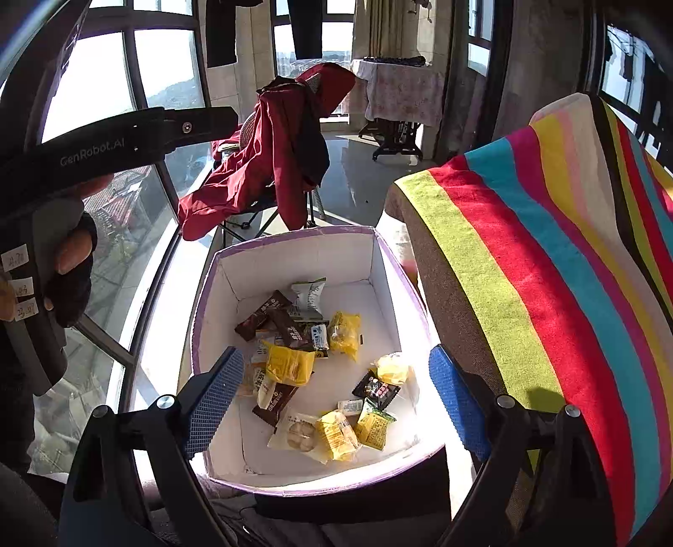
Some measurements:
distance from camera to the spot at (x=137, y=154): 6.2 centimeters
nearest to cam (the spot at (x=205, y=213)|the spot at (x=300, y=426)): the spot at (x=300, y=426)
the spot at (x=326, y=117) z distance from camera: 101.4 centimeters
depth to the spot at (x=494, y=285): 15.7 centimeters
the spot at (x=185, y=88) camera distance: 107.6 centimeters
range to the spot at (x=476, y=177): 25.1 centimeters
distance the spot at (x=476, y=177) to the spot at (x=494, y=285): 16.3 centimeters
